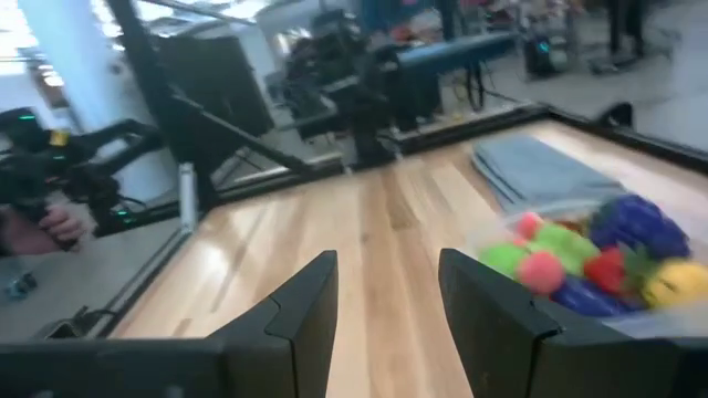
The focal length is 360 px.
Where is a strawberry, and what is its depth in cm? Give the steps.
Location: (603, 269)
Opposite edges: (604, 250), (604, 290)
Span in pixels = 290 − 250 = 40 px
Real span ≈ 2.8 cm
Depth = focal length × real span ÷ span in pixels = 360 × 2.8 ÷ 40 = 25.2 cm
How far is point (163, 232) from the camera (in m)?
0.721
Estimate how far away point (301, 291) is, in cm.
7.6
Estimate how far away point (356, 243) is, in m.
0.478
